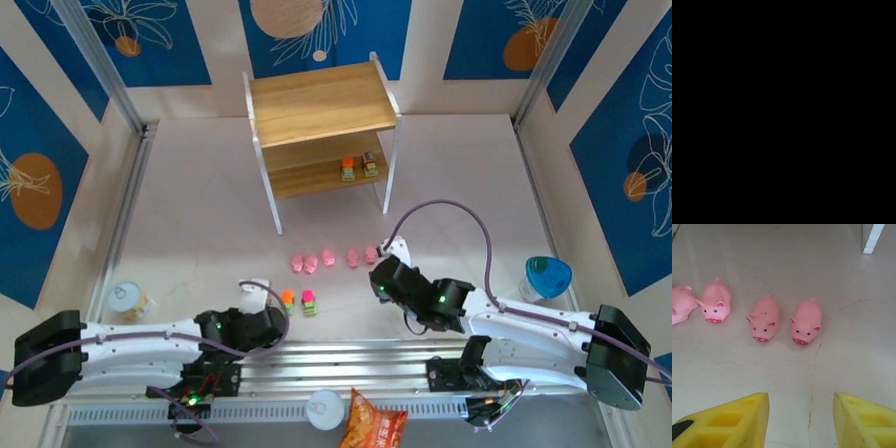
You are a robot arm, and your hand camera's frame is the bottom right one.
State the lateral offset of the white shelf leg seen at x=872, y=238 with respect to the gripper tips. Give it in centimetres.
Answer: 8.5 right
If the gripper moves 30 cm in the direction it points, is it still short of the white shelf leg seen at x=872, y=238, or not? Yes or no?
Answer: No.
